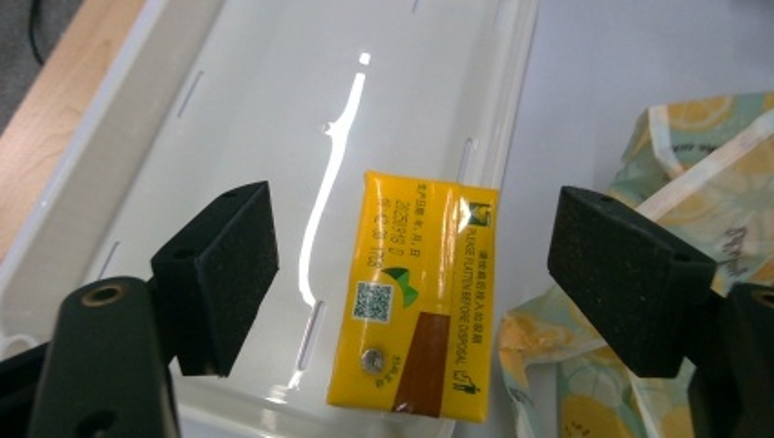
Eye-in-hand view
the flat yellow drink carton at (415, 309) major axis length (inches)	2.4
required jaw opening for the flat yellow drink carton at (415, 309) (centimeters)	3.7
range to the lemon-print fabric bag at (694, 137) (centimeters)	15.6
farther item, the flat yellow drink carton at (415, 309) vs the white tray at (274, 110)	white tray
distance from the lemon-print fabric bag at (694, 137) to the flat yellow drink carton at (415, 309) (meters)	0.139
